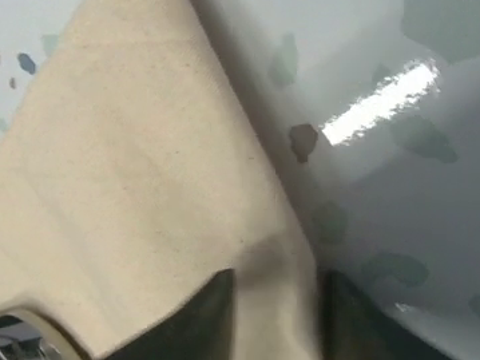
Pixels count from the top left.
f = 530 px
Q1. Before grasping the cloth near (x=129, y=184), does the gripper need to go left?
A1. yes

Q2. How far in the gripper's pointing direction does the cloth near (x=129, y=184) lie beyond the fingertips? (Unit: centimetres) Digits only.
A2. 3.4

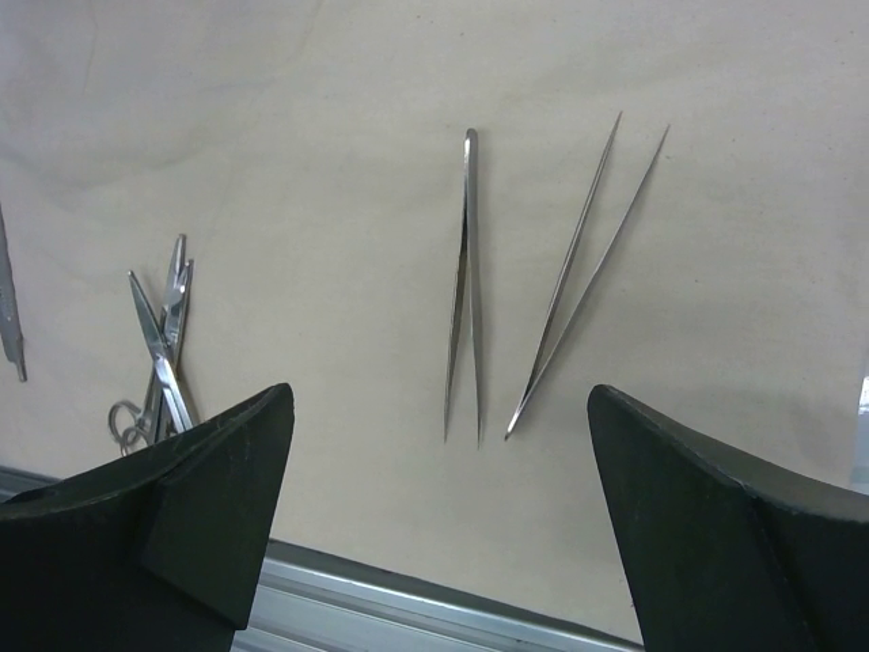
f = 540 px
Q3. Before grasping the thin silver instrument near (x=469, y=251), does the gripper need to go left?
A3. no

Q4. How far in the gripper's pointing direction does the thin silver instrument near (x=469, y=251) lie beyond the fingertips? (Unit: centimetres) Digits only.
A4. 8.6

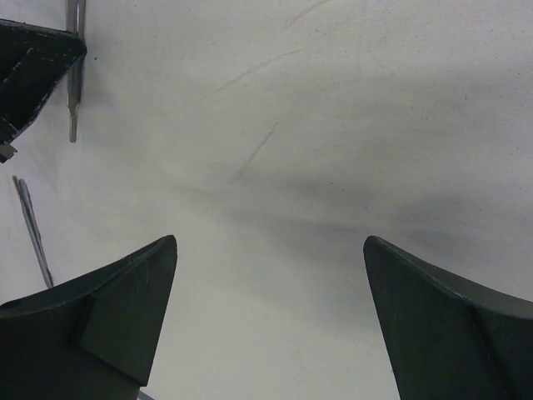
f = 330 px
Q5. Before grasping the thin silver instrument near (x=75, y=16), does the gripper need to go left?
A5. yes

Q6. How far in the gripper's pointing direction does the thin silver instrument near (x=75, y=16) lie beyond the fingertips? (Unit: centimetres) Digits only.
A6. 15.3

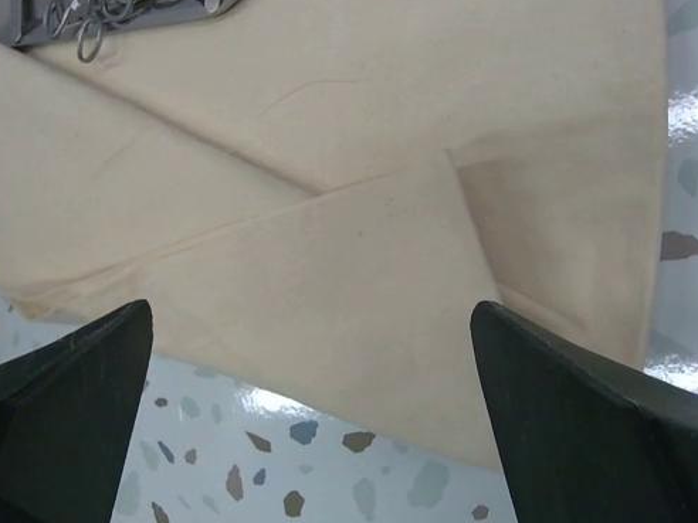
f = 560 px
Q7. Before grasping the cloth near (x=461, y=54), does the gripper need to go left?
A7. no

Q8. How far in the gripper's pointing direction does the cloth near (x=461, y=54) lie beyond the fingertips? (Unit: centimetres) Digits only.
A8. 14.9

